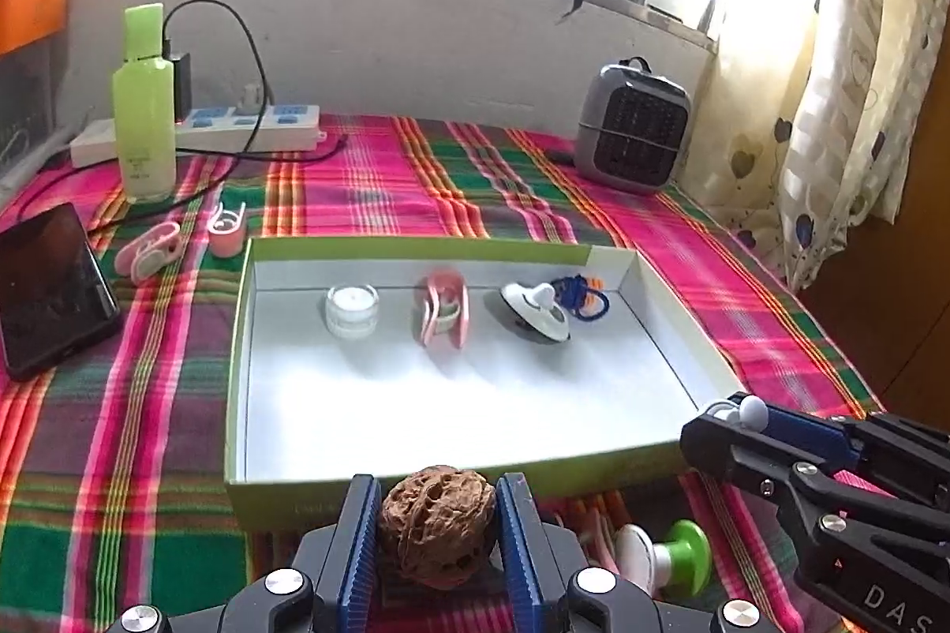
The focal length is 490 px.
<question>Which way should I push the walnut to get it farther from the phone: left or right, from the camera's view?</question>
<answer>right</answer>
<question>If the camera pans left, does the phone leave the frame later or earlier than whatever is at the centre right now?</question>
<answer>later</answer>
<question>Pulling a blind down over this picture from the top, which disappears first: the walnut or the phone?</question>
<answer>the phone</answer>
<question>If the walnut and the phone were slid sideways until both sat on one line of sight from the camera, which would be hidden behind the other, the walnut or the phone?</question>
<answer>the phone</answer>
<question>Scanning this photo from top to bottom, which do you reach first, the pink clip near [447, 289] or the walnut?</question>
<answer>the pink clip</answer>
